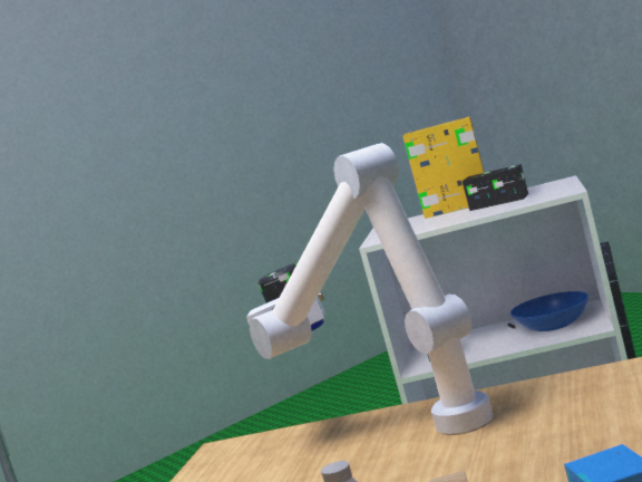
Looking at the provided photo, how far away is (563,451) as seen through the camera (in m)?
1.234

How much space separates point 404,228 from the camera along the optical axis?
1.408 m

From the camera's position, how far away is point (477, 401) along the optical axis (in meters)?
1.399

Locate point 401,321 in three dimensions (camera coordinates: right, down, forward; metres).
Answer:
(0.205, 0.205, 2.564)

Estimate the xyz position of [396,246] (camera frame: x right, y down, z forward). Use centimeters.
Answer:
(10.5, 0.7, 140.3)

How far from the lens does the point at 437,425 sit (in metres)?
1.411

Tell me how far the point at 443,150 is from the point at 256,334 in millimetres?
1083

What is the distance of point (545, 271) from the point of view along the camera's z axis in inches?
99.81

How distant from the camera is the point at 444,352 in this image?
138.8cm

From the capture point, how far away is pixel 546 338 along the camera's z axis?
91.43 inches

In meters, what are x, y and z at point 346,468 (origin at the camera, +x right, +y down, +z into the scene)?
(0.026, 0.231, 1.029)

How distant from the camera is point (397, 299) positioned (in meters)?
2.583

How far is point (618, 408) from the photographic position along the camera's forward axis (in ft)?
4.324

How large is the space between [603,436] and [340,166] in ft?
1.678
